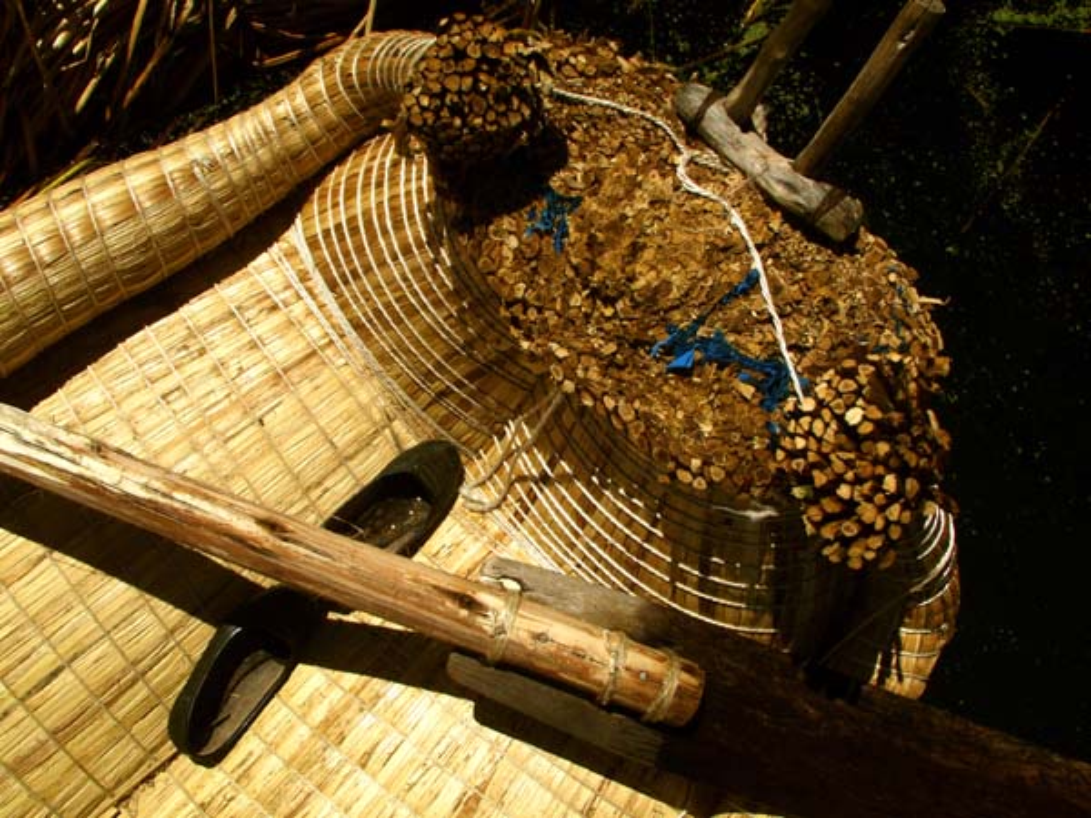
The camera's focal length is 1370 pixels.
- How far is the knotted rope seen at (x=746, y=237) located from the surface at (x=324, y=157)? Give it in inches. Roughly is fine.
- 28 in
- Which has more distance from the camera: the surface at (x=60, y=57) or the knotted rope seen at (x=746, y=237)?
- the surface at (x=60, y=57)
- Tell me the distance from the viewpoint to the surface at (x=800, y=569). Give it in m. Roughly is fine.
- 1.98 m
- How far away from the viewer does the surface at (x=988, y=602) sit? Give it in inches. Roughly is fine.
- 102 in
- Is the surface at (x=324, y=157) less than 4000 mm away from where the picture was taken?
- yep
